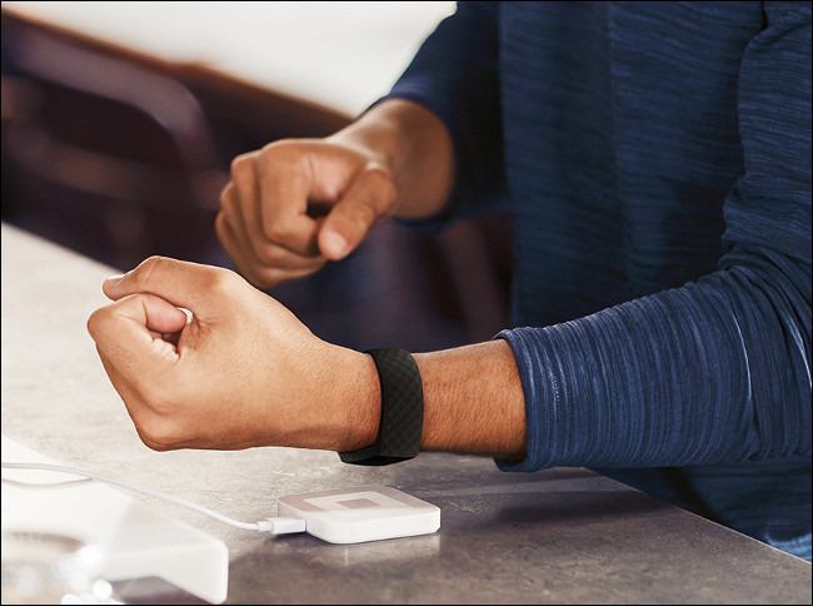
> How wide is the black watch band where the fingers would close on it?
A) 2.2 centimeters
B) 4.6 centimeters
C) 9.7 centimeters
A
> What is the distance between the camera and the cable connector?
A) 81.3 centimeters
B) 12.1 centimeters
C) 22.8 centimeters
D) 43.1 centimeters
A
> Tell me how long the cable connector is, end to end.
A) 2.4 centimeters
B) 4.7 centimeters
A
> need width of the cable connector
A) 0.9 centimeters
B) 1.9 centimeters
A
